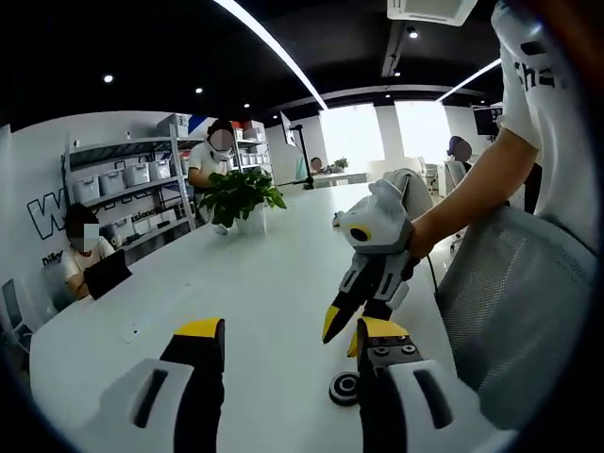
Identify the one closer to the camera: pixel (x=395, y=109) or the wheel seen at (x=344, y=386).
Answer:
the wheel seen at (x=344, y=386)
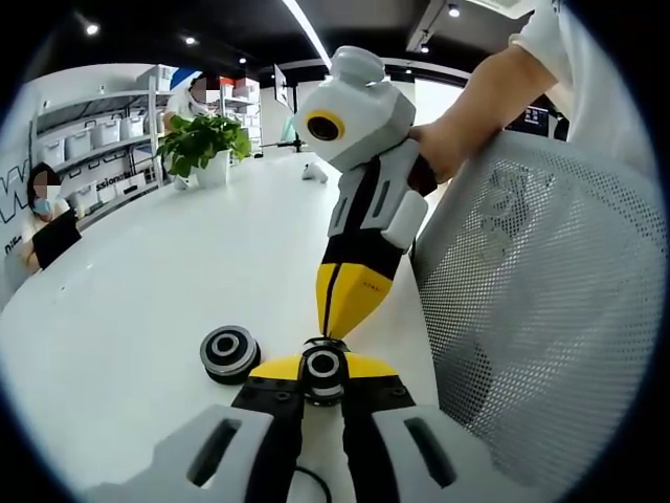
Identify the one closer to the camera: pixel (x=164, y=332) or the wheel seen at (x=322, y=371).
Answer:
the wheel seen at (x=322, y=371)
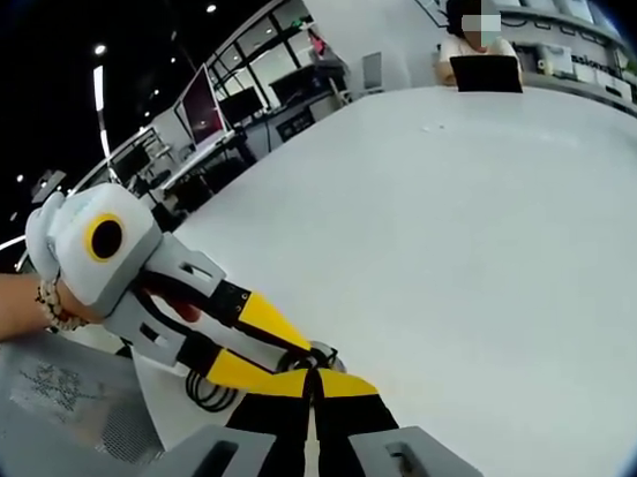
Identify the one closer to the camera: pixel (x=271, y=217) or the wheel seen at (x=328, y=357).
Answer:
the wheel seen at (x=328, y=357)
